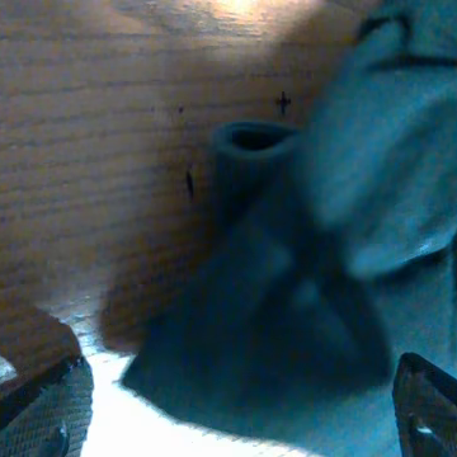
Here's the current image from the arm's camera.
The lateral correction needed for the cloth at (442, 132) is to the right.
The axial distance from the jaws to the cloth at (442, 132) is 4.8 centimeters.
According to the wrist camera, the cloth at (442, 132) sits relative to the claw's center line at 4.5 centimeters up.
